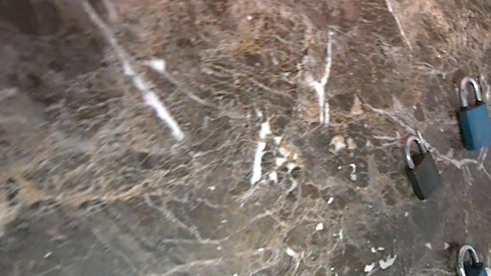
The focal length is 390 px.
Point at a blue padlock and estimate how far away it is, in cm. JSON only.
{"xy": [475, 119], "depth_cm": 40.4}
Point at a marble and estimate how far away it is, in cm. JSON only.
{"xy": [126, 3], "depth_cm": 21.6}
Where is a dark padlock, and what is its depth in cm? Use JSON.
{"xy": [420, 163], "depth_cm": 34.6}
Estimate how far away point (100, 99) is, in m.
0.202
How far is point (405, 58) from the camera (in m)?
0.368
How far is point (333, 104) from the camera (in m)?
0.302
